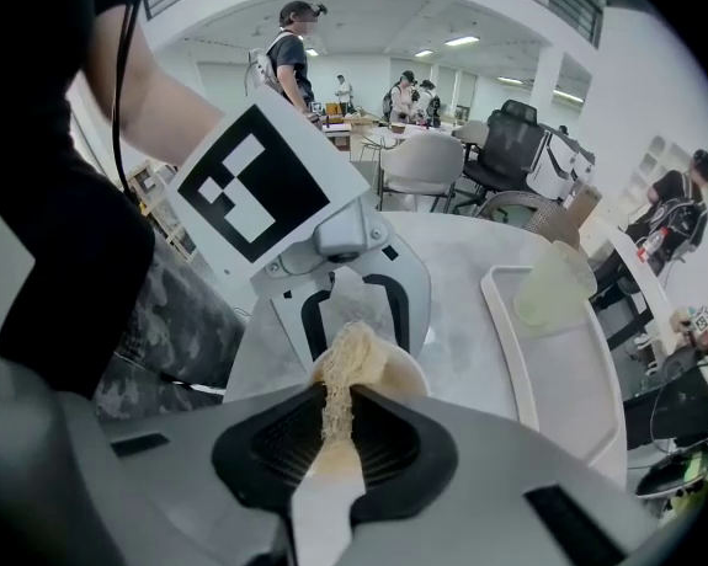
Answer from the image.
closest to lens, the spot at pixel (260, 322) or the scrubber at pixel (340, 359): the scrubber at pixel (340, 359)
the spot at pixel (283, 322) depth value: 13.9 cm
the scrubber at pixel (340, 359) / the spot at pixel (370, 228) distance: 8.2 cm
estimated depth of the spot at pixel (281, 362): 19.7 cm
